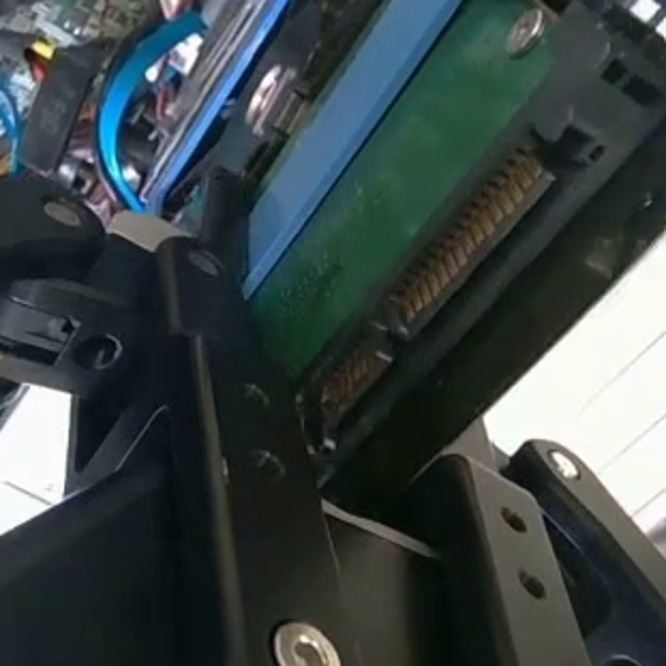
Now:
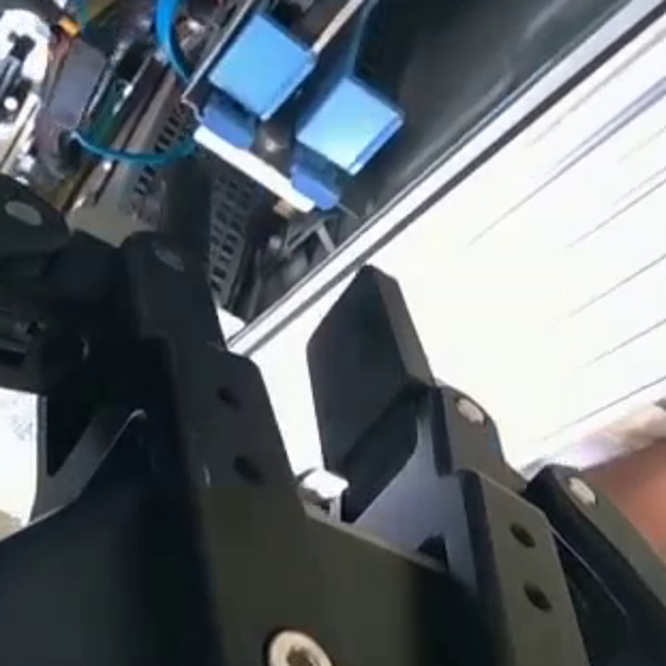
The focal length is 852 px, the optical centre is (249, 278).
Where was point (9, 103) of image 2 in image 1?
out of view
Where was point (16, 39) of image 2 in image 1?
out of view
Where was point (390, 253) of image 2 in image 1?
hidden
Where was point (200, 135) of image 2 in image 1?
hidden
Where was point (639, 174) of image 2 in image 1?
hidden
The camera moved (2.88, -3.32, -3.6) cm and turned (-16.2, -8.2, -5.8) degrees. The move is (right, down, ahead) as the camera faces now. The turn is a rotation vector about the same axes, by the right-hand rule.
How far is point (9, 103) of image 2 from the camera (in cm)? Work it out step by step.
Same point in image 1: out of view, so can't triangulate
Estimated depth ≈ 43.5 cm
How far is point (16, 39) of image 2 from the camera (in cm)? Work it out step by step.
Same point in image 1: out of view, so can't triangulate
Estimated depth ≈ 41.4 cm
